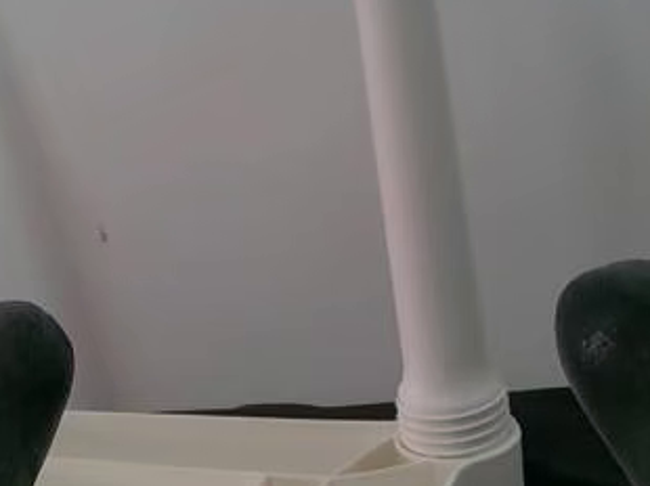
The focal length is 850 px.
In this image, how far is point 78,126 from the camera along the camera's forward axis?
0.582 m

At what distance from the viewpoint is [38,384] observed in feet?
0.281

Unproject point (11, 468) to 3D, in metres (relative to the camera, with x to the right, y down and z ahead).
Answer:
(-0.030, 0.021, 0.078)

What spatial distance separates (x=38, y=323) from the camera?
89mm

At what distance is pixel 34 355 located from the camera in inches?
3.38

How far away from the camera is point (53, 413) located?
9.0 cm

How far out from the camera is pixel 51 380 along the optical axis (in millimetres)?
89

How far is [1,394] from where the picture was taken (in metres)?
0.079

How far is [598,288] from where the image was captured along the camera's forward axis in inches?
3.81

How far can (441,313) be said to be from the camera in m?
0.352
